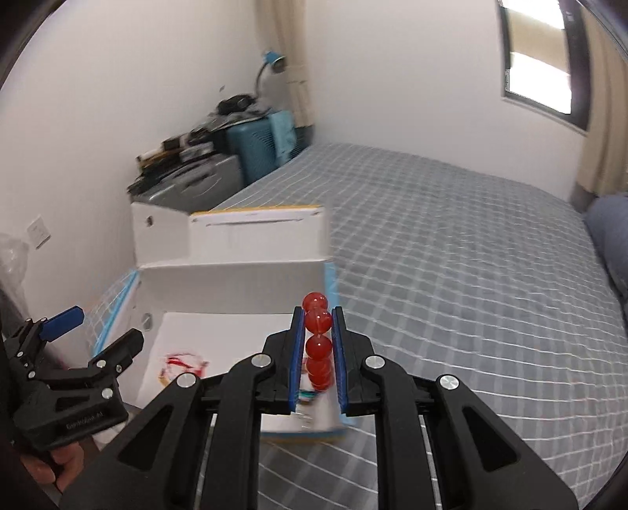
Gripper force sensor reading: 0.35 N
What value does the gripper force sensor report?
0.35 N
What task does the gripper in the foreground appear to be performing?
It appears to be holding a string of red beads over an open white box, either putting it in or taking it out.
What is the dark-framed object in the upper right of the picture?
A window.
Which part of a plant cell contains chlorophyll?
The chloroplast.
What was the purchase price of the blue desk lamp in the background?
The price of the lamp cannot be determined from the photo.
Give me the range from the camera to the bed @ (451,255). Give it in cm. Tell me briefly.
The range from the camera to the bed @ (451,255) is 54.8 cm.
